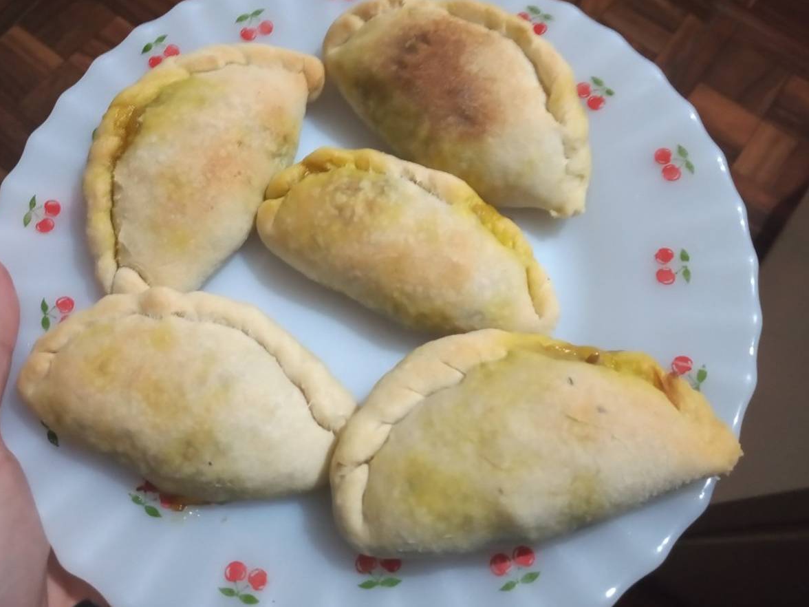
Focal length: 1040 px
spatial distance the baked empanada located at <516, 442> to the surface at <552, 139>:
11.6 cm
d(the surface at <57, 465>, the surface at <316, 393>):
9.7 cm
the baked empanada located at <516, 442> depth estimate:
33.3 cm
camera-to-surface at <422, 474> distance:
33.7 cm
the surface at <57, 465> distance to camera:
36.8 cm
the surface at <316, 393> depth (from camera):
35.6 cm
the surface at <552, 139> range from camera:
38.1 cm
